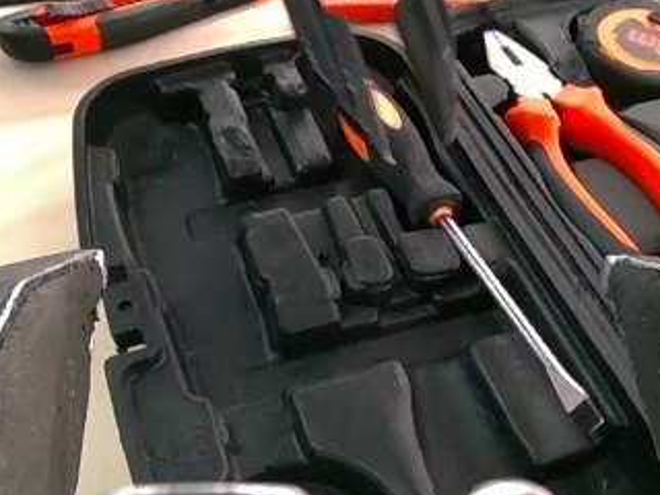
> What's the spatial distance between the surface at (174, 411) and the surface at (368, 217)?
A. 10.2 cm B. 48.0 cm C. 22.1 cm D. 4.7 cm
A
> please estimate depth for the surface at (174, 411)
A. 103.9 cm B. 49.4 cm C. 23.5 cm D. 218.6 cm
C
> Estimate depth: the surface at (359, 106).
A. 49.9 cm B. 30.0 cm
B
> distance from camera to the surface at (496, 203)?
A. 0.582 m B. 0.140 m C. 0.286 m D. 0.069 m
C
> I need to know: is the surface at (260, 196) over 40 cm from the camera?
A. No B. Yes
A
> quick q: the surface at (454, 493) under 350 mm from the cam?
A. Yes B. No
A
